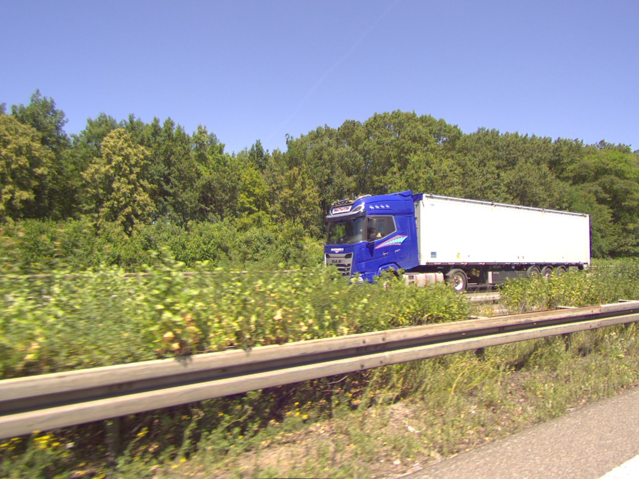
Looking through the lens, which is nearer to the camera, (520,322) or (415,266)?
(520,322)

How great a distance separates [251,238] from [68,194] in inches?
1362

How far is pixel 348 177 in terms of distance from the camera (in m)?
59.1

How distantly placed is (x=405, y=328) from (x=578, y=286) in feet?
15.9

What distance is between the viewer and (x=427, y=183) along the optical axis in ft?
148

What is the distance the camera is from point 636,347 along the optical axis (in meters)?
6.14

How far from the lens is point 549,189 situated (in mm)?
55293

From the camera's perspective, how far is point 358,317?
361 centimetres

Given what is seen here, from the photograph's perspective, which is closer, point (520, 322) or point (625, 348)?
point (520, 322)

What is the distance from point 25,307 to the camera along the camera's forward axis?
102 inches

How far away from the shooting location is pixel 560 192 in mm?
55980

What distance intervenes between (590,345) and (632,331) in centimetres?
107

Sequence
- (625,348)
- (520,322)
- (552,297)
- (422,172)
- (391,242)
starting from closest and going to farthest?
(520,322)
(625,348)
(552,297)
(391,242)
(422,172)

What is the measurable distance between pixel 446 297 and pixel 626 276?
5249 mm

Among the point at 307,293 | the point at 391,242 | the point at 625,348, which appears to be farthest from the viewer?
the point at 391,242

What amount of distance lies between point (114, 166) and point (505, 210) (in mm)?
31678

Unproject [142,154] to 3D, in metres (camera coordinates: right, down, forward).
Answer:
(-17.01, -7.87, 36.96)

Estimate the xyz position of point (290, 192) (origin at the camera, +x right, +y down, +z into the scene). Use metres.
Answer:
(-3.42, -5.27, 46.39)

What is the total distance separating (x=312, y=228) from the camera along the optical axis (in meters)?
45.6

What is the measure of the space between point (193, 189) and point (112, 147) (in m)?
7.85

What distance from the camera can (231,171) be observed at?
40.4 meters

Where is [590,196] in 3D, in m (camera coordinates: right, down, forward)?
(40.51, -6.24, 61.32)

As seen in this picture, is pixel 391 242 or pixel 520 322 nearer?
pixel 520 322
